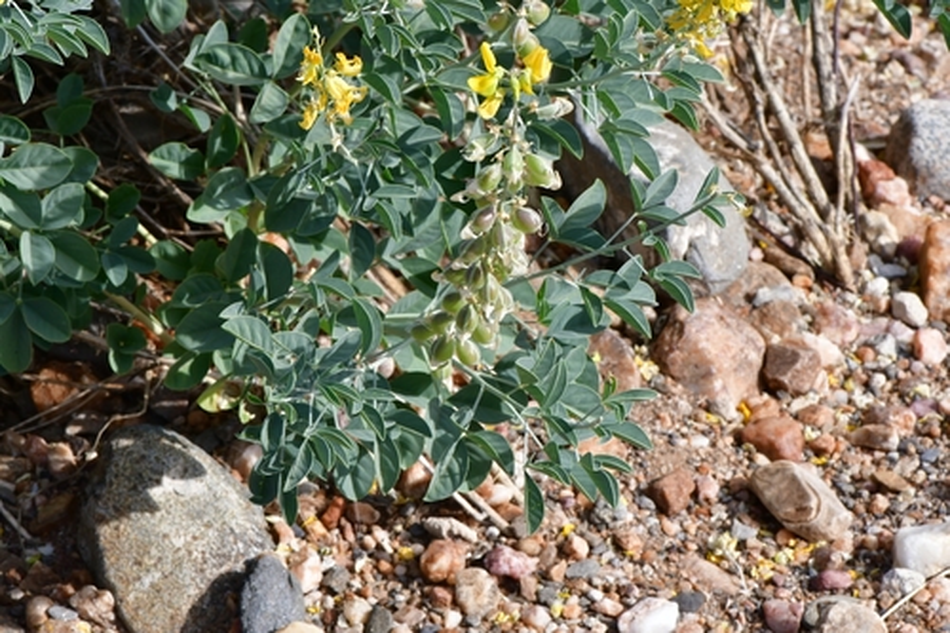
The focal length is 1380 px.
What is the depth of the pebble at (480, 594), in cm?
275.4
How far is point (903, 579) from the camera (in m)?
2.812
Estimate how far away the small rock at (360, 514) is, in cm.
291.6
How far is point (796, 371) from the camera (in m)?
3.312
